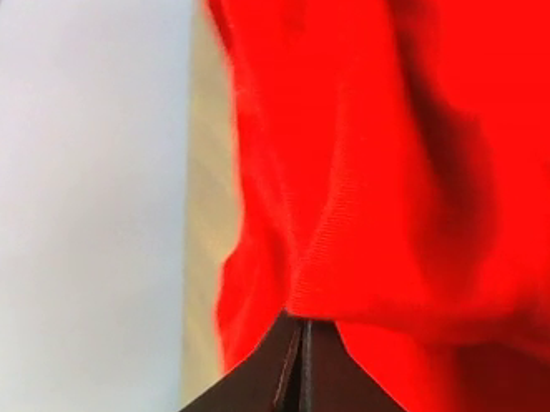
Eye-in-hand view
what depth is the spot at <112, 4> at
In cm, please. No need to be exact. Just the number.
48
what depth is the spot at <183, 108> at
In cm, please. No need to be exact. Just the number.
52
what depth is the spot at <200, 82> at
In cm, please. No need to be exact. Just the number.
44
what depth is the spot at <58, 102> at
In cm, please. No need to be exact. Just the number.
49
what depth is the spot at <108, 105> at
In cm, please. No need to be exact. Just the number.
50
